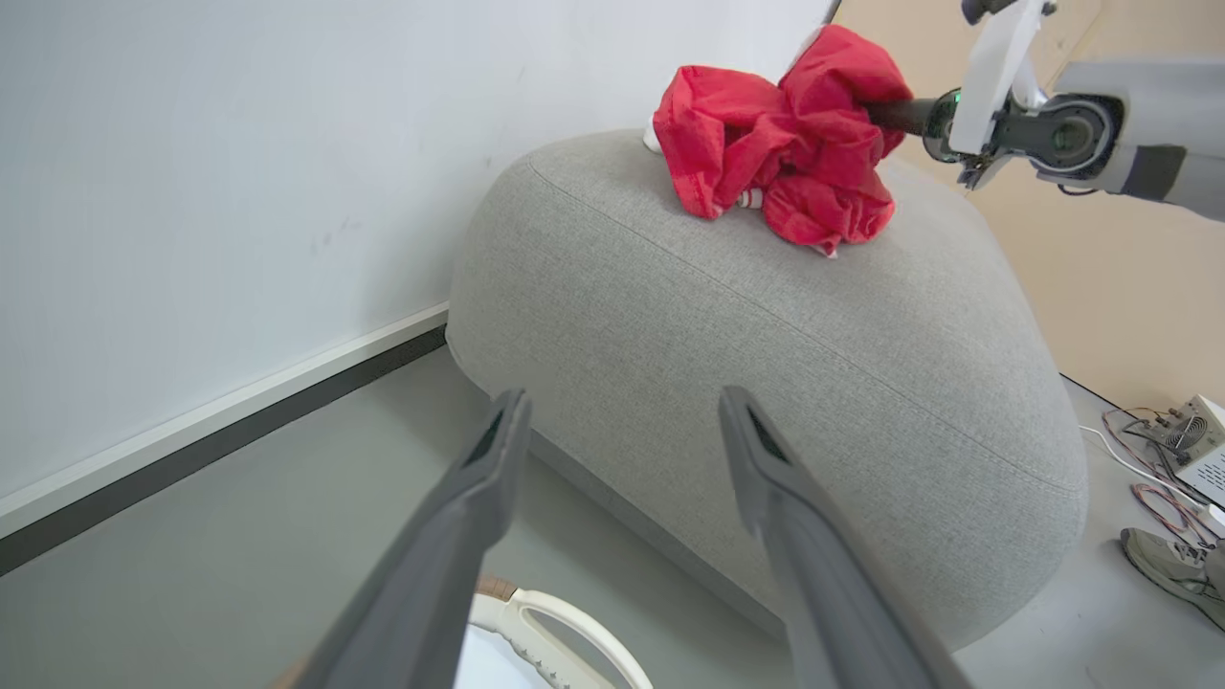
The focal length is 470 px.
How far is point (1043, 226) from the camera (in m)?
1.229
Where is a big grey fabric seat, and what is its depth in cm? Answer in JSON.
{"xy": [765, 382], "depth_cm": 33.6}
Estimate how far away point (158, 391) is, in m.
0.372
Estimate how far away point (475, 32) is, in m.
0.435
